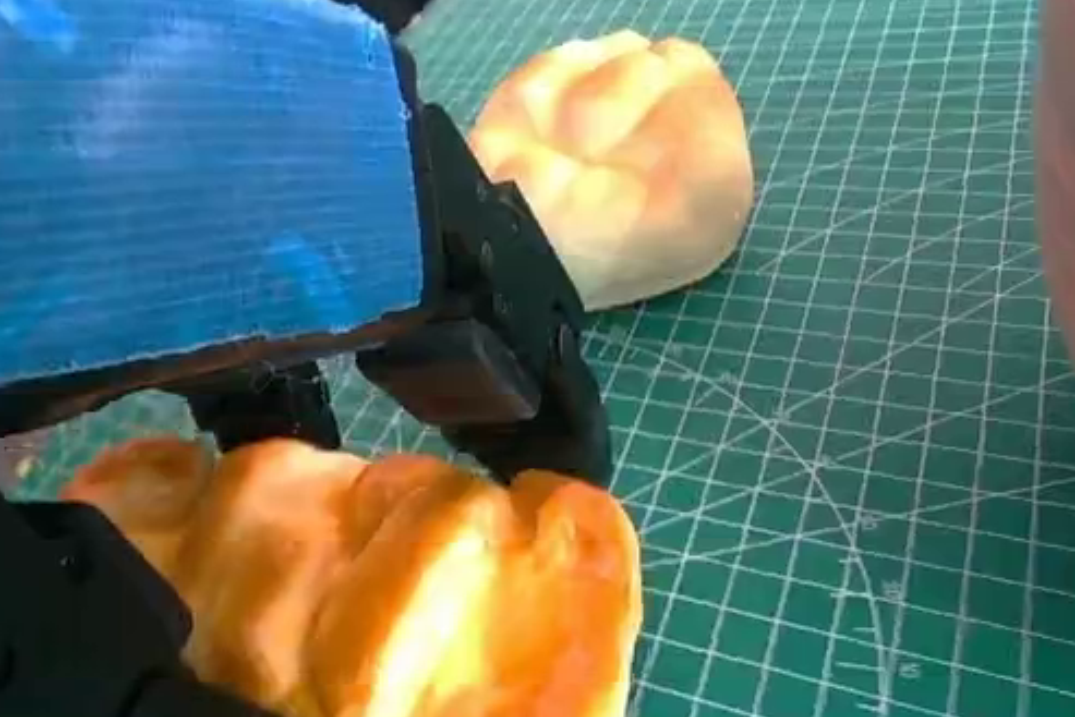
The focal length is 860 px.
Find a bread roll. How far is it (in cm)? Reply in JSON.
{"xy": [620, 136], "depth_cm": 19.7}
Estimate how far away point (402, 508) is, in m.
0.12
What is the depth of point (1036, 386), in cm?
17.5
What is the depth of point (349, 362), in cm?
23.2
